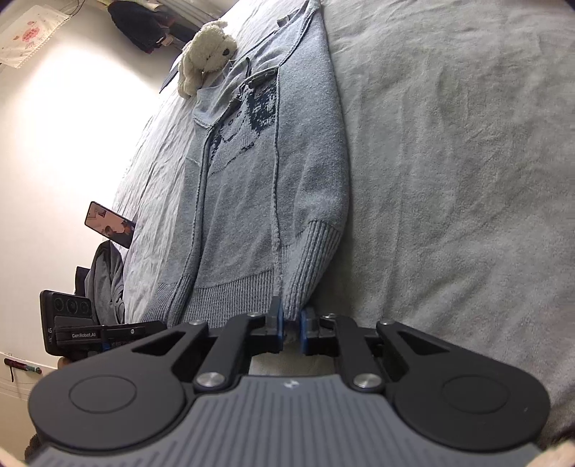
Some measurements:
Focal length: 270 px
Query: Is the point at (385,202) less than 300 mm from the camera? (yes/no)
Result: yes
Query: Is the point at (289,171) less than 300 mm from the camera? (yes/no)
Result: yes
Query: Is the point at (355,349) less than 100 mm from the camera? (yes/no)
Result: yes
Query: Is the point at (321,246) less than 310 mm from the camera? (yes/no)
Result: yes
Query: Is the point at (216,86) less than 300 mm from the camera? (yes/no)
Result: no
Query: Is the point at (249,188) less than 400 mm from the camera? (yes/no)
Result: yes
